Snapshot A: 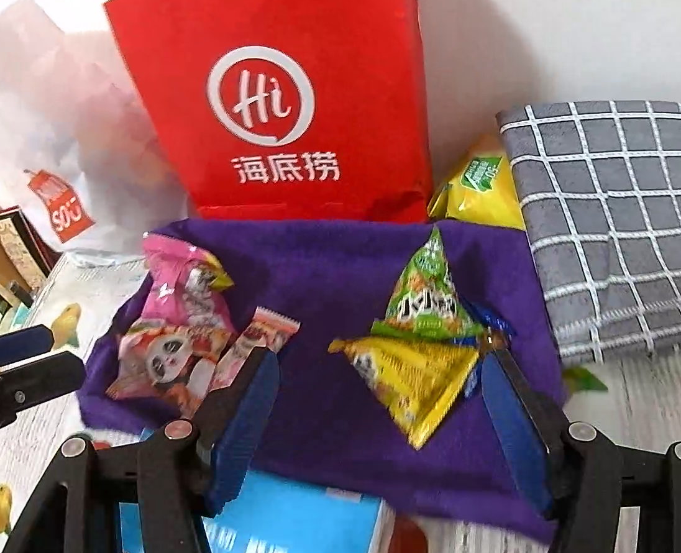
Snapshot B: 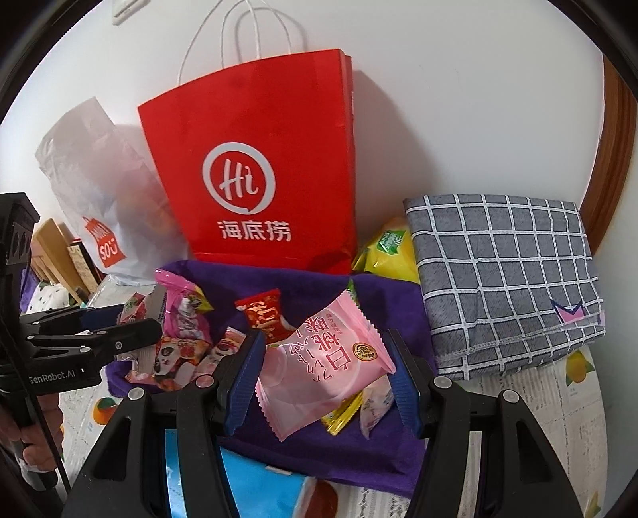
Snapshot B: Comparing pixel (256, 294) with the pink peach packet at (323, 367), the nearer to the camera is the pink peach packet at (323, 367).
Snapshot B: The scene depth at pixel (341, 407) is 0.190m.
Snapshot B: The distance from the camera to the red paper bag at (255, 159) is 0.209m.
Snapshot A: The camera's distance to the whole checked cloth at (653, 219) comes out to 0.240m.
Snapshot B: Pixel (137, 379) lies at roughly 0.184m from the camera.
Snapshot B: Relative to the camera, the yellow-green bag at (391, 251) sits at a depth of 0.290m.
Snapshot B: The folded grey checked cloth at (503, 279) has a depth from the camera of 0.244m.
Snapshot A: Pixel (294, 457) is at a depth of 0.235m.
